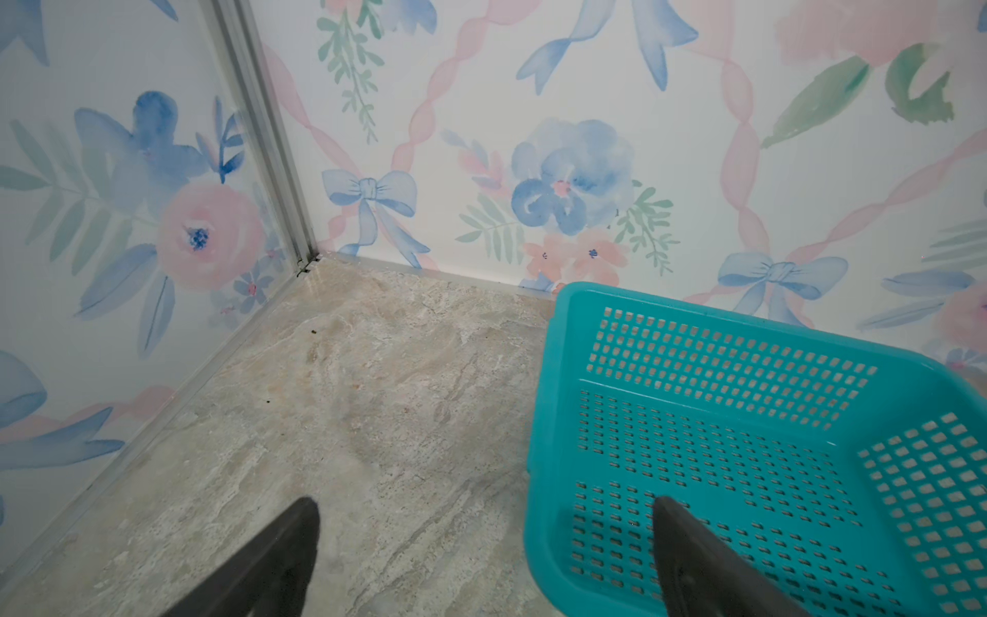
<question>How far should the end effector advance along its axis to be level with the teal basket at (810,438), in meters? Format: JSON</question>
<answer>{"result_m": 0.202}</answer>
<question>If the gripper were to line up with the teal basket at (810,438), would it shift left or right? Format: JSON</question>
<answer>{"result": "right"}</answer>
